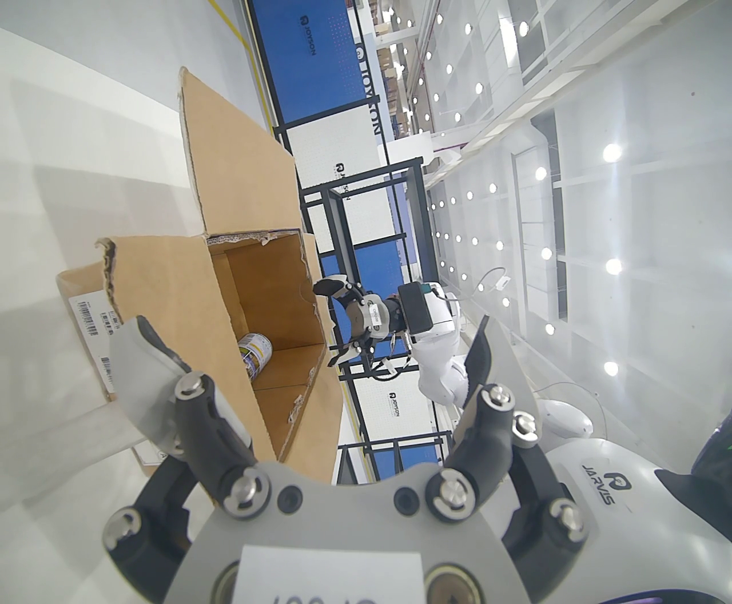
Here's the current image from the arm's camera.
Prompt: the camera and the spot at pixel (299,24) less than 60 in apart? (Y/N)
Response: N

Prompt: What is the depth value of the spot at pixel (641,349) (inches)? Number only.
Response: 138.9

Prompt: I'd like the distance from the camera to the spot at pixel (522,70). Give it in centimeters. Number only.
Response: 381.0

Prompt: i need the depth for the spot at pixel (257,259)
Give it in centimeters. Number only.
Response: 51.8

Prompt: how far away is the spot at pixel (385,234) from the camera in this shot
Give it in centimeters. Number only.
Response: 309.9

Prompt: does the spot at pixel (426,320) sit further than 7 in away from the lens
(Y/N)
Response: Y

